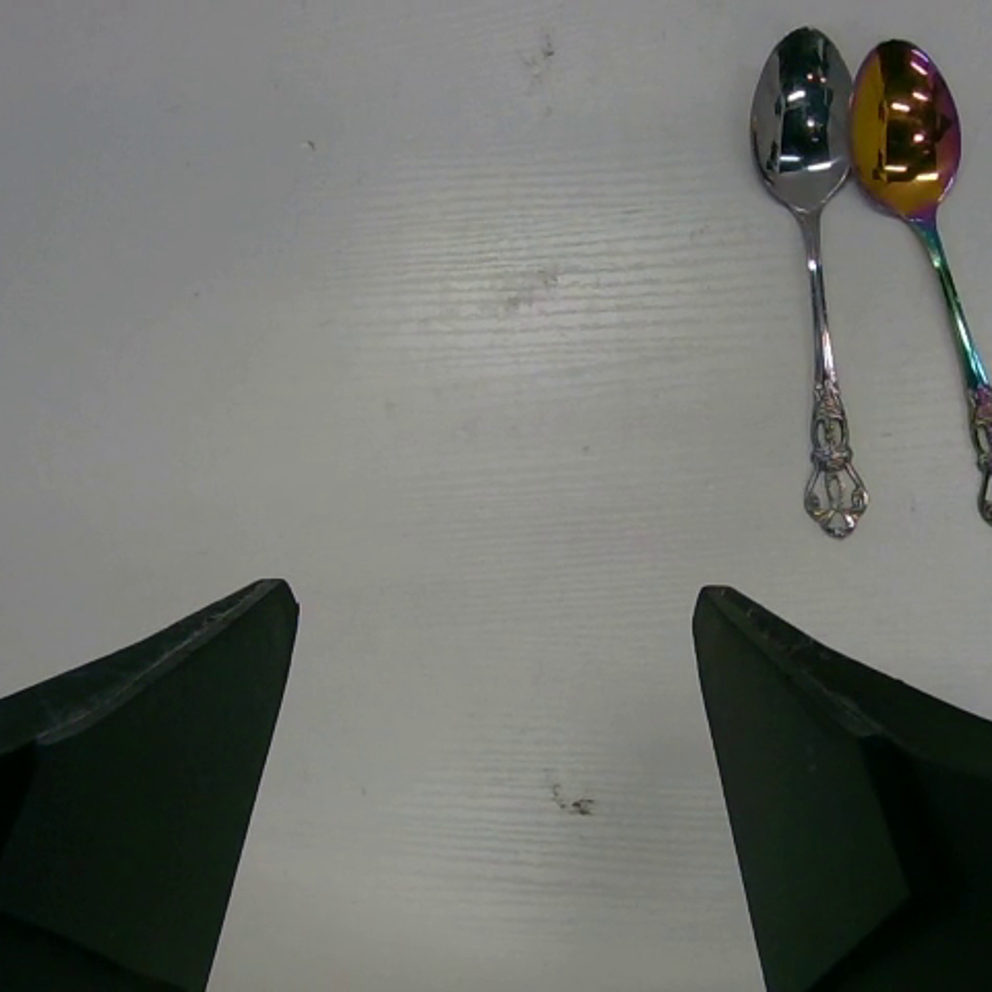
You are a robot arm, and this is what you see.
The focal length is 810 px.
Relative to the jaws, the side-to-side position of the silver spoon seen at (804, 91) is ninety-three millimetres to the right.
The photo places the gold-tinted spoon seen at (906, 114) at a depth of two hundred forty-eight millimetres.
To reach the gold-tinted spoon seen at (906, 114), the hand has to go right.
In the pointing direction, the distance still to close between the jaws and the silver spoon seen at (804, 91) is one hundred eighty millimetres.
